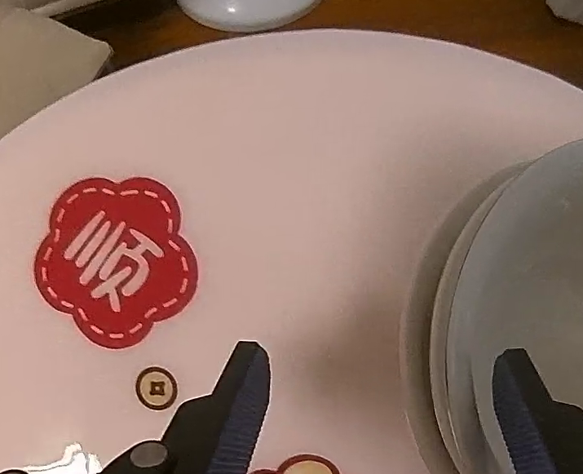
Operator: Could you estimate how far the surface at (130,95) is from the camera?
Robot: 256 millimeters
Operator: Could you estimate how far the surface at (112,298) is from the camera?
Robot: 229 millimeters
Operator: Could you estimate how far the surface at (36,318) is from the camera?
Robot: 226 millimeters
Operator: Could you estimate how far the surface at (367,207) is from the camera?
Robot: 243 millimeters
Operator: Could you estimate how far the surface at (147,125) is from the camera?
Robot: 252 millimeters
